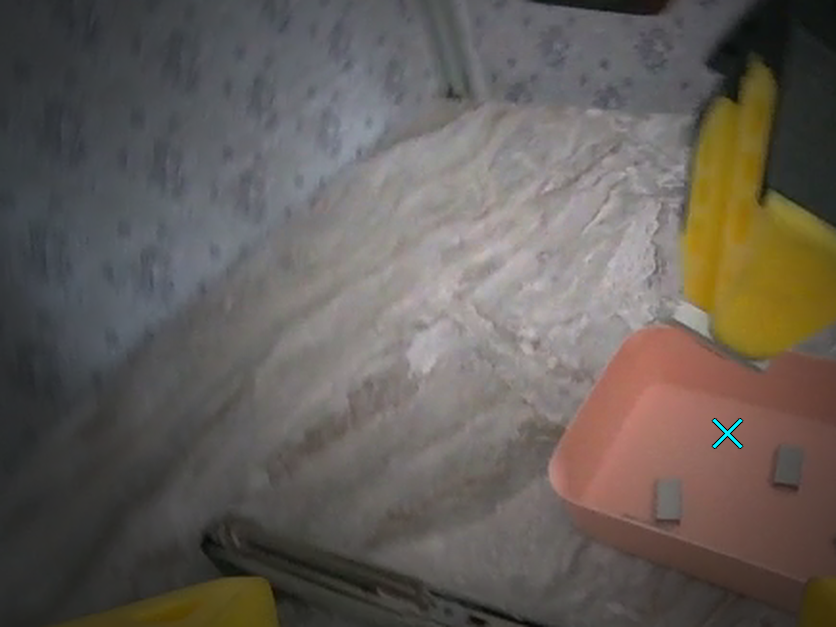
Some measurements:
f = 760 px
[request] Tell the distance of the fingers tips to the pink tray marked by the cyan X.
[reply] 35.6 cm
